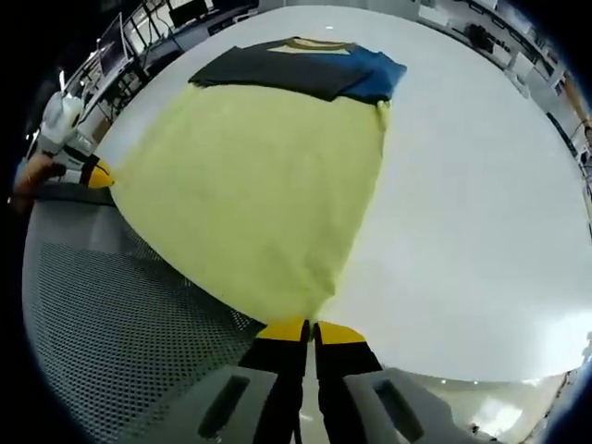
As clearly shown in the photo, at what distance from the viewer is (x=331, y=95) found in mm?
186

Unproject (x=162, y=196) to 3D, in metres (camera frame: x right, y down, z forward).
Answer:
(-0.158, -0.039, 0.167)

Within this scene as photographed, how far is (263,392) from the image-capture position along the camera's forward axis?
46 mm

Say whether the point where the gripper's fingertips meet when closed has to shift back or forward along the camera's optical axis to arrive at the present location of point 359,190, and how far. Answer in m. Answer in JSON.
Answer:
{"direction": "forward", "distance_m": 0.025}

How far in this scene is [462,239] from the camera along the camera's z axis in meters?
0.134

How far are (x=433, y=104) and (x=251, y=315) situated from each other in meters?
0.319

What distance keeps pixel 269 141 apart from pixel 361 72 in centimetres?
17.6

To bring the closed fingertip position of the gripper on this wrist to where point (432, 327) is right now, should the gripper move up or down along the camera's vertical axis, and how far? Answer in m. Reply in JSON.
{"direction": "down", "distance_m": 0.021}

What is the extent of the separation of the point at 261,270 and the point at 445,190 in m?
0.178

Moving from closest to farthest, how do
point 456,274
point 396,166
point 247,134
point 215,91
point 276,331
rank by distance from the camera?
point 276,331, point 456,274, point 396,166, point 247,134, point 215,91

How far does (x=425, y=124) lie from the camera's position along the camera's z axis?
0.558ft

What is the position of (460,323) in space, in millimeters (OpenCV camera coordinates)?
(131, 78, 115)

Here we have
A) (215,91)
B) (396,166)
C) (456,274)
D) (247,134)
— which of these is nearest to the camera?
(456,274)

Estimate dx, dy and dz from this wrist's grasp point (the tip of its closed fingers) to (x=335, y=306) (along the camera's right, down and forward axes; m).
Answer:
(0.009, -0.002, 0.004)

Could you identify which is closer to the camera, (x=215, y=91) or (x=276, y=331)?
(x=276, y=331)

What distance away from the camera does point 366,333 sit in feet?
0.407

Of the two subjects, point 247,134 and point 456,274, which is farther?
point 247,134

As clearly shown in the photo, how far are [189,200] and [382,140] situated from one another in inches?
7.70

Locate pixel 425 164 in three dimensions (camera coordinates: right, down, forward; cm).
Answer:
(11.4, -6.6, 15.6)

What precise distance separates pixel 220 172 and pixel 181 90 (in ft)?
0.913

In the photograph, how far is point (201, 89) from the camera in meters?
0.226

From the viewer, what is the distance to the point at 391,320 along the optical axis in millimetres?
125

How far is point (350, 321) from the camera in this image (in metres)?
0.128

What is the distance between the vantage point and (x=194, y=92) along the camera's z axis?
22.7 cm

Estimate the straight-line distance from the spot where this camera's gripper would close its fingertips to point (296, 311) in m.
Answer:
0.019
